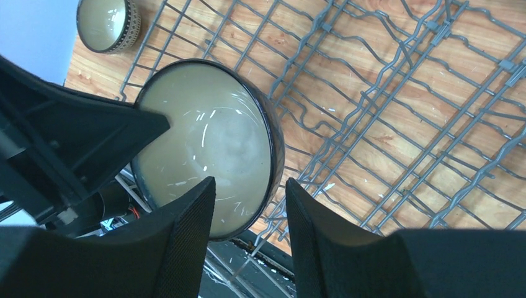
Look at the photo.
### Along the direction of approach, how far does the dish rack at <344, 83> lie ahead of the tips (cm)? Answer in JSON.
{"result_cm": 20}

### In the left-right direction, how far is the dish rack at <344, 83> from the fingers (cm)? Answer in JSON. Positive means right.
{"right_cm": 11}

